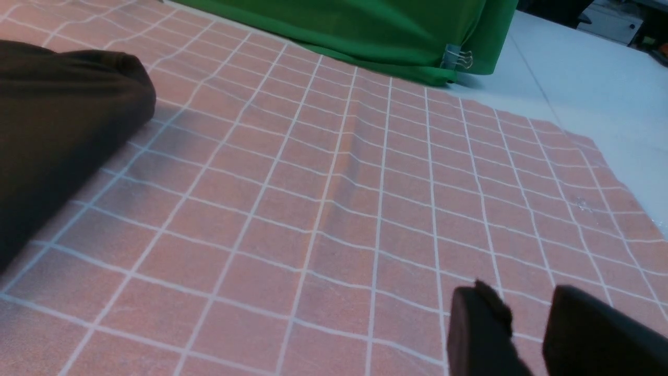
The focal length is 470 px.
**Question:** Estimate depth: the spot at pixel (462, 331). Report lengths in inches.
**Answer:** The spot at pixel (462, 331) sits about 4 in away.

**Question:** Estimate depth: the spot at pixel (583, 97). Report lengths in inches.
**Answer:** The spot at pixel (583, 97) sits about 30 in away.

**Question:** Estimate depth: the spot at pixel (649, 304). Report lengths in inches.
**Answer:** The spot at pixel (649, 304) sits about 15 in away.

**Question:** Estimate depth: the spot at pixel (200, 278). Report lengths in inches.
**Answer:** The spot at pixel (200, 278) sits about 11 in away.

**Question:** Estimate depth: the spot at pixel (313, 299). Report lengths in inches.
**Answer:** The spot at pixel (313, 299) sits about 12 in away.

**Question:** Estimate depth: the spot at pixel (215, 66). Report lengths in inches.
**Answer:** The spot at pixel (215, 66) sits about 20 in away.

